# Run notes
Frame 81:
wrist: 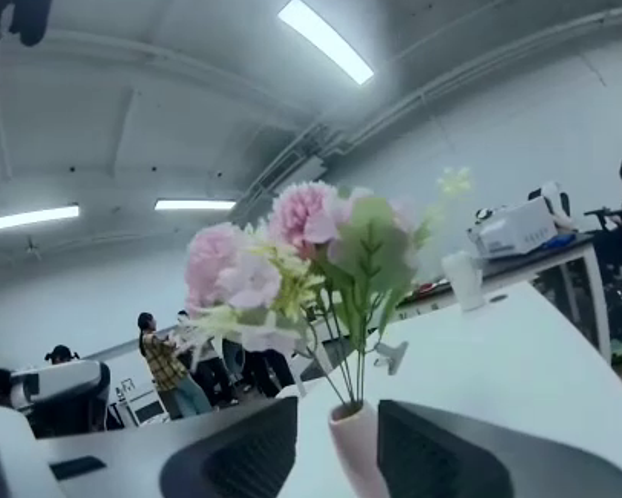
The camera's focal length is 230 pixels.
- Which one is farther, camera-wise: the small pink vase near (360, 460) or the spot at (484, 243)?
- It would be the spot at (484, 243).
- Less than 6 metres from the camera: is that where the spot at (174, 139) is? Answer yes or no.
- Yes.
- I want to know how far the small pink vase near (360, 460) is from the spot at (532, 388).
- Looks like 0.26 metres.
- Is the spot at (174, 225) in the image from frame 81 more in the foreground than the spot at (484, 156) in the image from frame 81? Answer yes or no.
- No.
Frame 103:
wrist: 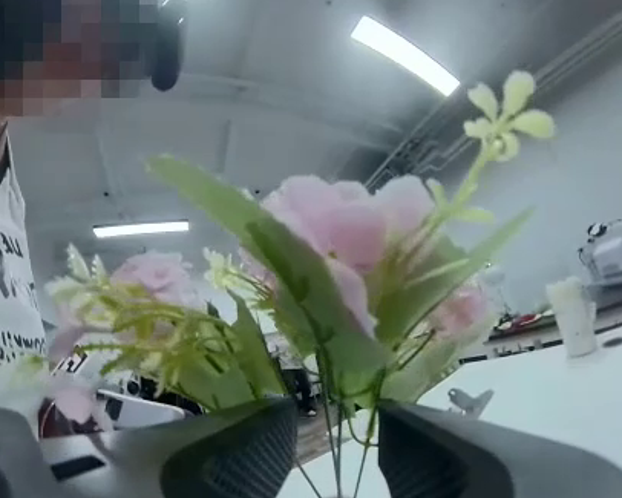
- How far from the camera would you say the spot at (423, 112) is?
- The spot at (423, 112) sits about 2.88 metres away.
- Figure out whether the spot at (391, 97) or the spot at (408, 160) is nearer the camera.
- The closer one is the spot at (391, 97).
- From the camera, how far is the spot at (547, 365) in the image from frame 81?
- 0.20 metres, roughly.
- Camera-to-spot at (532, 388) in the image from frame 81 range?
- Estimated at 0.18 metres.
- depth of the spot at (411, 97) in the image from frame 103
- Maybe 2.65 metres.
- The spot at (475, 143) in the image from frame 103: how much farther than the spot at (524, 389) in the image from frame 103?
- Estimated 2.39 metres.
